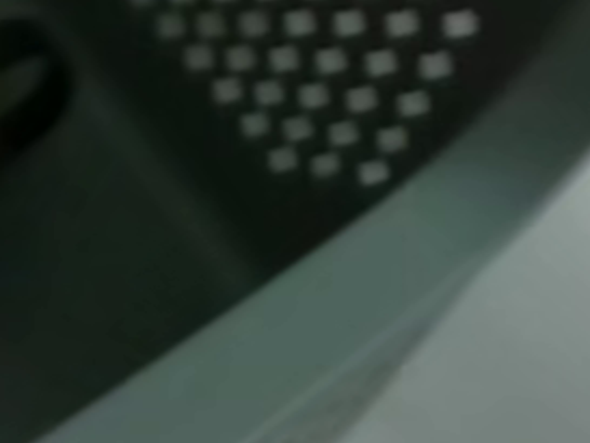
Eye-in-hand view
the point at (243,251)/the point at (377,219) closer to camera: The point at (377,219).
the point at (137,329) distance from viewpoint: 28.2 cm.
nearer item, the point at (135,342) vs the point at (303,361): The point at (303,361).
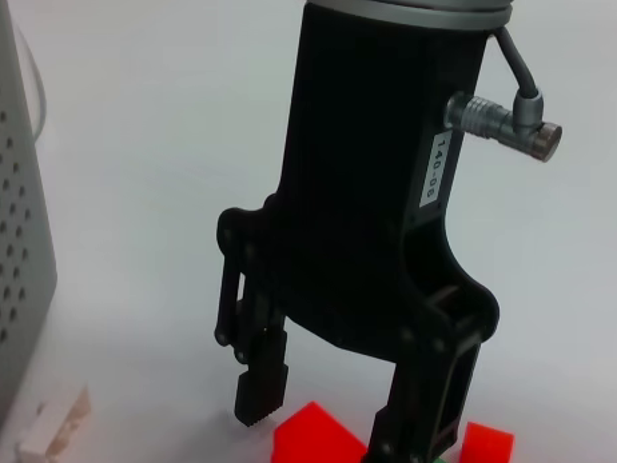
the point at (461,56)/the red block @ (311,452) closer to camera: The point at (461,56).
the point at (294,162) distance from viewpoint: 22.2 cm.
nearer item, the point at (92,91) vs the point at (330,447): The point at (330,447).
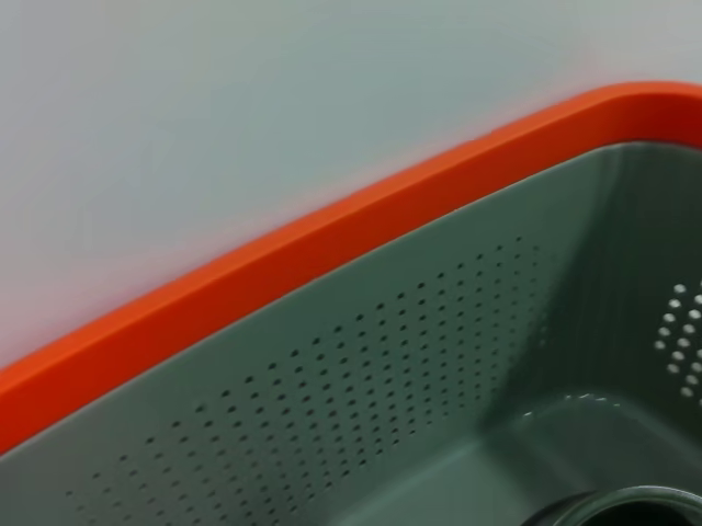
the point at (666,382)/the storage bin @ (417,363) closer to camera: The storage bin @ (417,363).
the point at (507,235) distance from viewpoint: 28.7 cm.
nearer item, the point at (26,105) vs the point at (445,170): The point at (26,105).
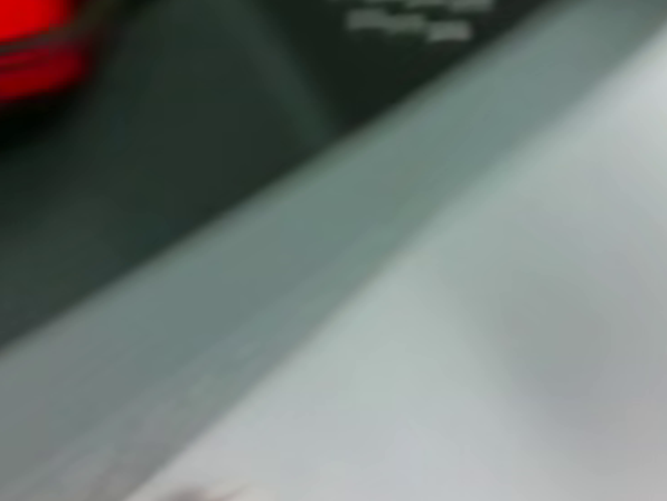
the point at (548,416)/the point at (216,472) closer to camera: The point at (216,472).
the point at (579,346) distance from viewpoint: 32.0 cm.
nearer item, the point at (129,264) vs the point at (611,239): The point at (129,264).
